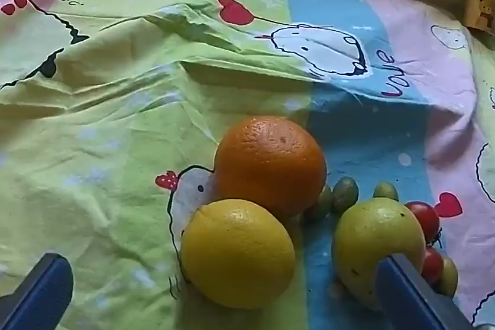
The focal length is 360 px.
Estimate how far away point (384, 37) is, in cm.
36.8
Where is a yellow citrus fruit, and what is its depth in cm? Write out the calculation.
Pixel: (238, 256)
Edge pixels: (200, 291), (274, 217)
Size in pixels = √((274 - 200)² + (291 - 217)²) = 105 px
True size ≈ 4.8 cm
Depth = focal length × true size / size in pixels = 360 × 4.8 / 105 = 16.5 cm
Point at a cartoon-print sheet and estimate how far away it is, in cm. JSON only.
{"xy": [57, 110], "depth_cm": 23.0}
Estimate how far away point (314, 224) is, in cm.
22.2
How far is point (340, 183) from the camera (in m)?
0.230
